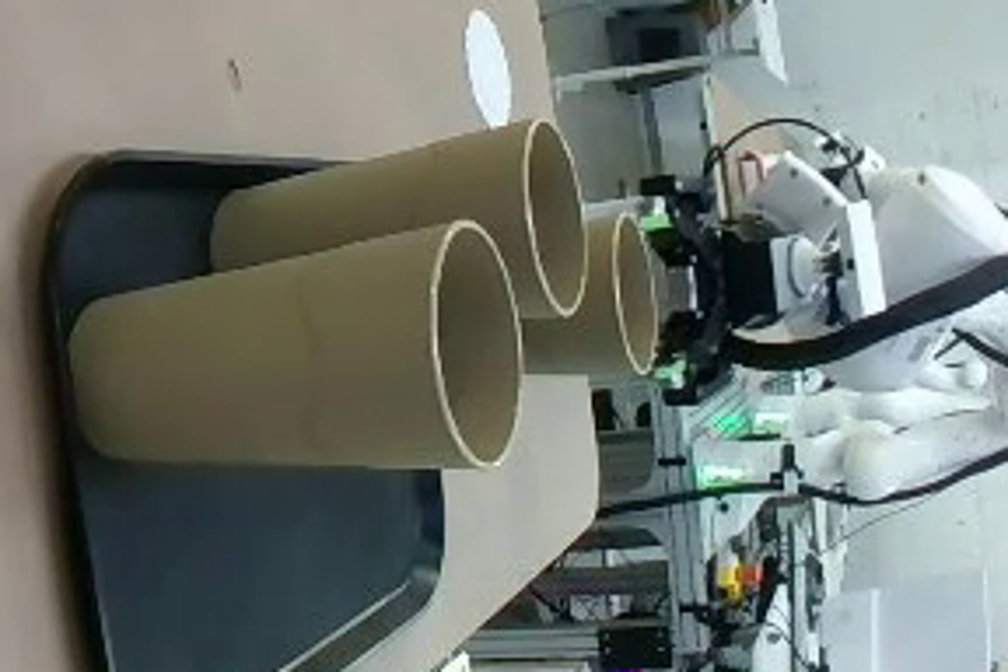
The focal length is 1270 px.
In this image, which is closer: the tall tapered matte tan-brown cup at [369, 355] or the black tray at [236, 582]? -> the tall tapered matte tan-brown cup
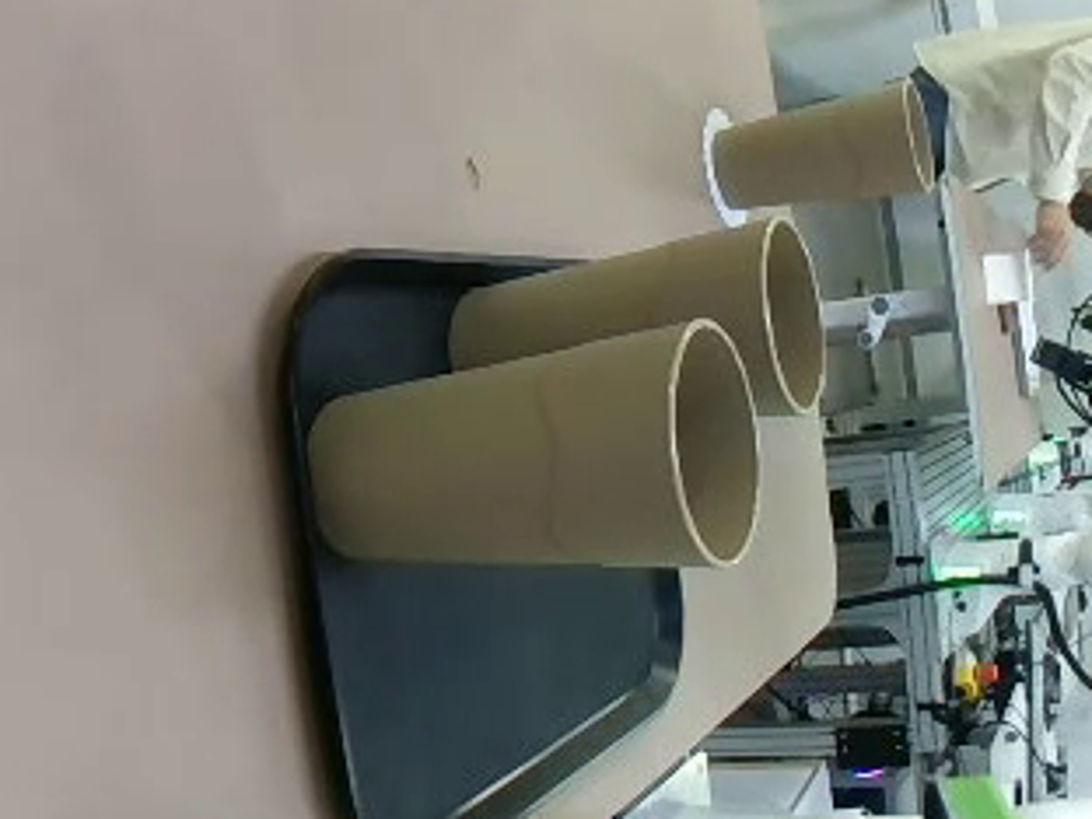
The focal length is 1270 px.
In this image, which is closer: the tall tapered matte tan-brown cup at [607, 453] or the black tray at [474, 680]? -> the tall tapered matte tan-brown cup
